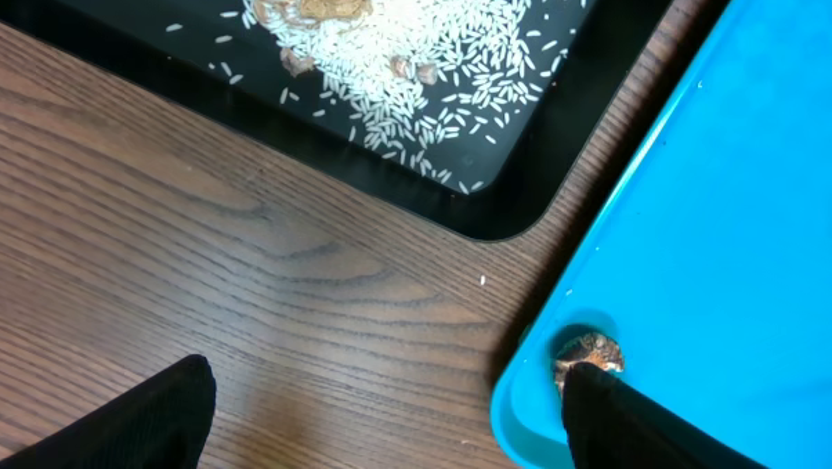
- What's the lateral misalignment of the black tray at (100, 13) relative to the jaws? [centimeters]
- 12.1 centimeters to the left
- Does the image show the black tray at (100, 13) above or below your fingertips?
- above
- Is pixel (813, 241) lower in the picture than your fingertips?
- no
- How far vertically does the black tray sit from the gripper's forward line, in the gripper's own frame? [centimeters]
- 6.9 centimeters up
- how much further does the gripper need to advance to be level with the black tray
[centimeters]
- roughly 13.4 centimeters
